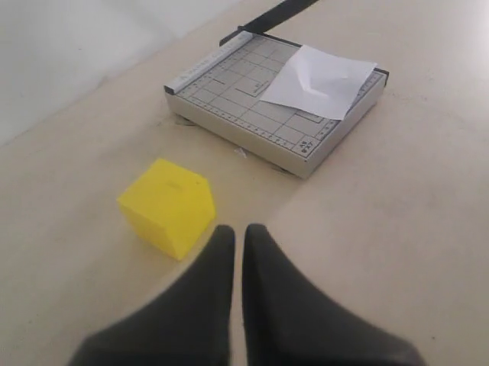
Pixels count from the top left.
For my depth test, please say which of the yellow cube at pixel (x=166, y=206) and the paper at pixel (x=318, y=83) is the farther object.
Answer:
The paper.
